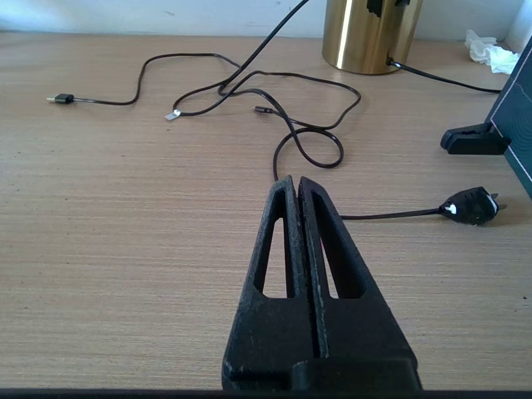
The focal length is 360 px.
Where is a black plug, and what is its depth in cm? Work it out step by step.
Position in the image: (470, 208)
Endpoints: (445, 216), (494, 200)
Apparent span = √((494 - 445)² + (216 - 200)²) = 52 px
Physical span ≈ 4.4 cm
Depth = focal length · physical span / apparent span = 360 · 4.4 / 52 = 30.5 cm
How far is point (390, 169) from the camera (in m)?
0.364
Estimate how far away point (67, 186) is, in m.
0.342
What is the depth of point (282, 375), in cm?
6.5
